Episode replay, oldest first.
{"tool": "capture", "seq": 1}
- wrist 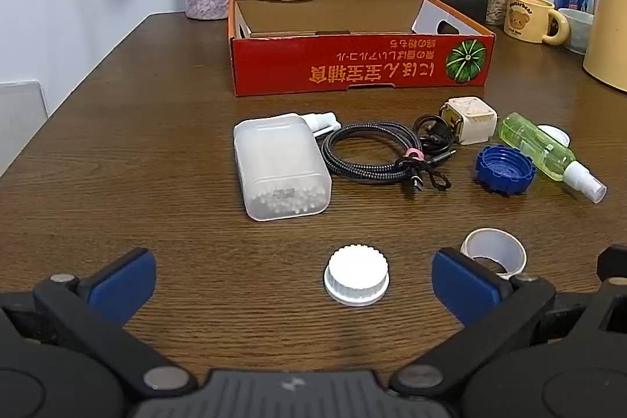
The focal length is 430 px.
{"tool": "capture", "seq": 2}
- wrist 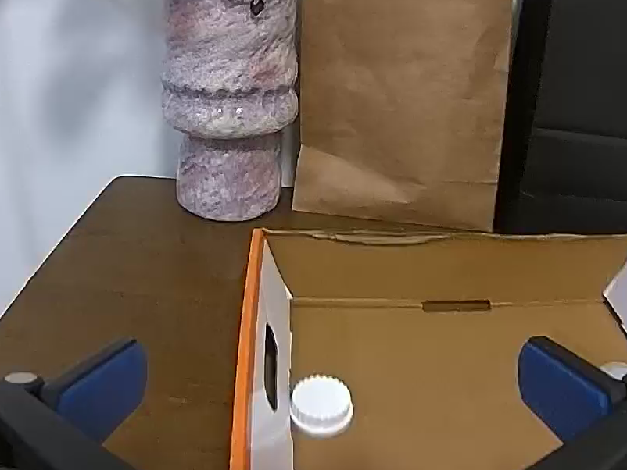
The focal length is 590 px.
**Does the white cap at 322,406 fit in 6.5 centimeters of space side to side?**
Yes

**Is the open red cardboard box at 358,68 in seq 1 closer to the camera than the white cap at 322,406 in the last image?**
No

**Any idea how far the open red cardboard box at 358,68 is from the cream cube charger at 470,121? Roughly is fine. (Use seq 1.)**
15 centimeters

